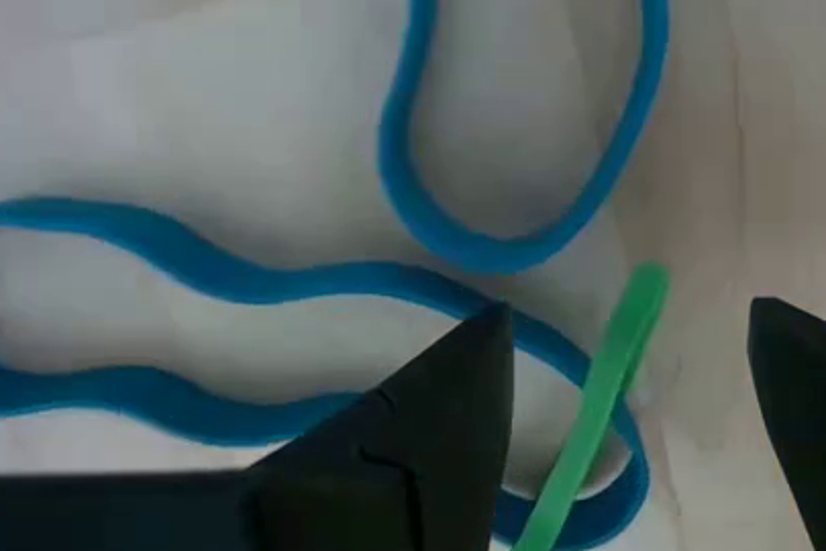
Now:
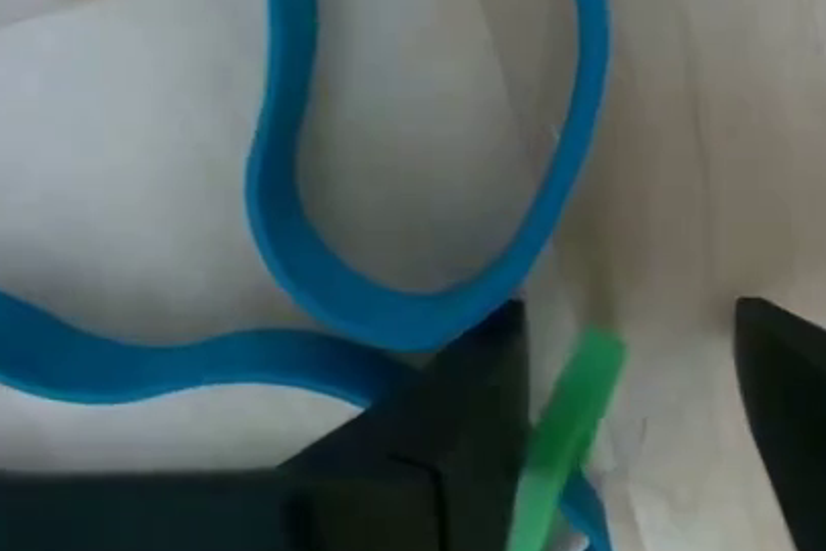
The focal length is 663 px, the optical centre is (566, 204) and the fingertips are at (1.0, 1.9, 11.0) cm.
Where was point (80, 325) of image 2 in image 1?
[227, 247]
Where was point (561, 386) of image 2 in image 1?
[620, 306]
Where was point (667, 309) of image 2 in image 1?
[702, 265]
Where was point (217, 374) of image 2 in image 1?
[338, 290]
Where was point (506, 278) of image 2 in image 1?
[564, 234]
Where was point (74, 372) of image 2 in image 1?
[221, 280]
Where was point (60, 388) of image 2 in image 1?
[210, 290]
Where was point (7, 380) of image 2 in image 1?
[174, 280]
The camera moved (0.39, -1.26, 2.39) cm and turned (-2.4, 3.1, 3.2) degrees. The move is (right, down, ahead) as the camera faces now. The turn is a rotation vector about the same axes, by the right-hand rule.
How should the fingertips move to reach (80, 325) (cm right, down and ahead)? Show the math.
In image 1: (227, 247)
Lens distortion: small
Without the rotation = (227, 247) rotated by (2.4, -3.1, -3.2) degrees = (184, 240)
Disparity in x = 184 - 80 = 104 px
Pixels from centre = 184 - 566 = -382 px
Depth = (focal length × move right - pixels from centre × move ahead) / disparity = (663 × 0.39 - (-382) × 2.39) / 104 = (258.57 - (-912.98)) / 104 = 1171.55 / 104 = 11.3 cm
Right of the camera = (x - centre x) × depth / focal length = (80 - 566) × 11.3 / 663 = -8.3 cm
Down from the camera = (y - centre y) × depth / focal length = (325 - 204) × 11.3 / 663 = 2.1 cm
From the fingertips = (right, down, depth) - fingertips = (-8.3, 2.1, 11.3) - (1.0, 1.9, 11.0) = (-9.3, 0.2, 0.3) cm
Between the fingers? no
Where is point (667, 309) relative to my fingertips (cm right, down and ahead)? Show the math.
In image 1: (702, 265)
Lens distortion: small
Without the rotation = (702, 265) rotated by (2.4, -3.1, -3.2) degrees = (667, 230)
Disparity in y = 230 - 309 = -79 px
Pixels from centre = 230 - 204 = 26 px
Depth = (focal length × move down - pixels from centre × move ahead) / disparity = (663 × (-1.26) - 26 × 2.39) / (-79) = (-835.38 - 62.14) / (-79) = -897.52 / (-79) = 11.4 cm
Right of the camera = (x - centre x) × depth / focal length = (667 - 566) × 11.4 / 663 = 1.7 cm
Down from the camera = (y - centre y) × depth / focal length = (309 - 204) × 11.4 / 663 = 1.8 cm
From the fingertips = (right, down, depth) - fingertips = (1.7, 1.8, 11.4) - (1.0, 1.9, 11.0) = (0.7, -0.1, 0.4) cm
Between the fingers? yes
